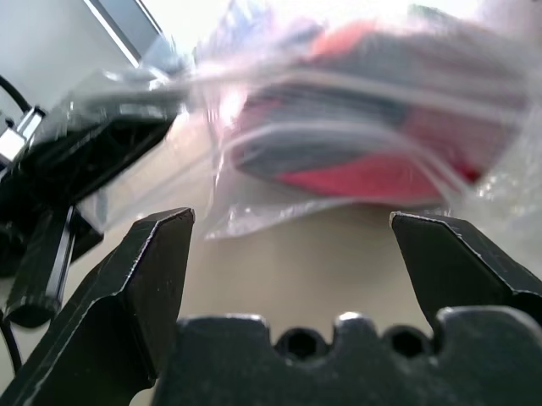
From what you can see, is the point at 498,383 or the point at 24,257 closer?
the point at 498,383

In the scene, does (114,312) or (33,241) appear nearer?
(114,312)

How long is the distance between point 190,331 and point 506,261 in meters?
0.061

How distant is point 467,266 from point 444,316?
0.066 feet

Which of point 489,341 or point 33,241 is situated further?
point 33,241

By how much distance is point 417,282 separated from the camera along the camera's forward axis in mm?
89

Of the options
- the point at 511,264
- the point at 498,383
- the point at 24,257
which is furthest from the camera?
the point at 24,257

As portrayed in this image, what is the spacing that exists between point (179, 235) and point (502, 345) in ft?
0.235

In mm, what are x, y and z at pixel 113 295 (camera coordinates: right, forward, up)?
(-27, 57, -16)

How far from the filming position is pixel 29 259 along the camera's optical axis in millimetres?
116

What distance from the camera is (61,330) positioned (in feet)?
0.178

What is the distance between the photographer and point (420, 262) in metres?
0.087

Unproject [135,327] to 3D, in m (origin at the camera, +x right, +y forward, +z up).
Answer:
(-0.024, 0.060, -0.023)

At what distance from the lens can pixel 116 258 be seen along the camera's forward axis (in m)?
0.065

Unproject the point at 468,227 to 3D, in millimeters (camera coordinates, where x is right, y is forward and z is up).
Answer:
(46, 75, -6)

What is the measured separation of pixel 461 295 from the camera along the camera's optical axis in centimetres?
7.0

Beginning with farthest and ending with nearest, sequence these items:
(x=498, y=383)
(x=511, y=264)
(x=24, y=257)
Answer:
1. (x=24, y=257)
2. (x=511, y=264)
3. (x=498, y=383)

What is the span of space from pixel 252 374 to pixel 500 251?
0.182 ft

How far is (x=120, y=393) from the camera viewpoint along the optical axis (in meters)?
0.061

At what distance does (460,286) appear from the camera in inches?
2.77

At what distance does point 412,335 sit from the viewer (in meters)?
0.051
